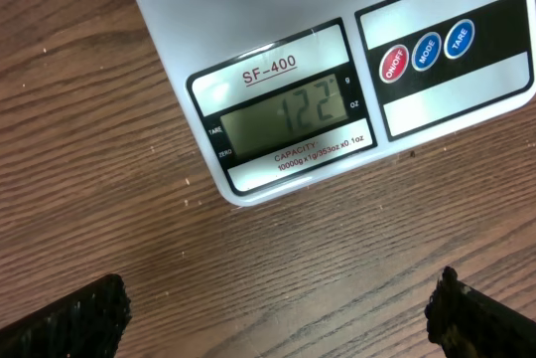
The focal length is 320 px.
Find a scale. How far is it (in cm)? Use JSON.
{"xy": [264, 36], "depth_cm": 12.8}
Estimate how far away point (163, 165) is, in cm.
15.8
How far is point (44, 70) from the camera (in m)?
0.15
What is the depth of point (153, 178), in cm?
15.9
